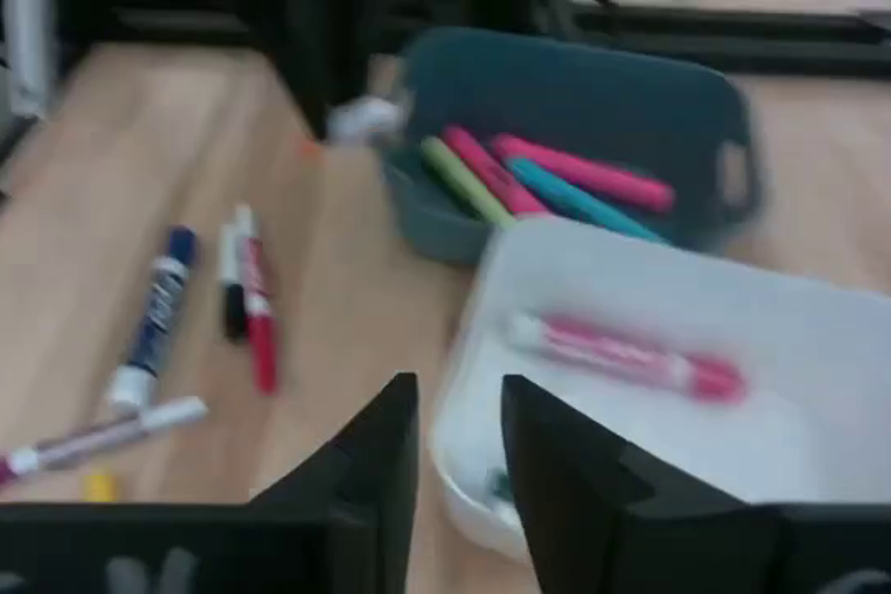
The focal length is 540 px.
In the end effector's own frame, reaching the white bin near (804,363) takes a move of 18 cm to the right, 7 cm down and 14 cm forward.
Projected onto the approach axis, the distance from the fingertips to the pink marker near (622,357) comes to 15 cm.
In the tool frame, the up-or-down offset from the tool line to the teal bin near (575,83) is 7 cm up.
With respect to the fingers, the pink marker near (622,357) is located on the right.
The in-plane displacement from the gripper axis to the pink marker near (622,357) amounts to 10 cm to the right and 7 cm down.
